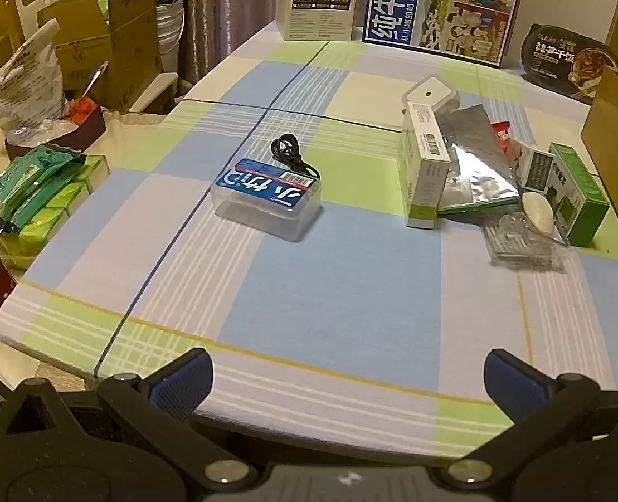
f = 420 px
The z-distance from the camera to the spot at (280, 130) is 47.9 centimeters.
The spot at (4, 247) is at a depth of 61.1 centimeters.
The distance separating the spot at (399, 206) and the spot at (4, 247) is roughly 68.3 centimeters.
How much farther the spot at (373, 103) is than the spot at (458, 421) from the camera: 31.4 centimeters.
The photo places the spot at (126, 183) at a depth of 39.4 centimeters.
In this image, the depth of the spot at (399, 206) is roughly 38.5 centimeters.
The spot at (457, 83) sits 62.3 centimeters from the camera.
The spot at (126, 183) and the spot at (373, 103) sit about 34.1 centimeters from each other.
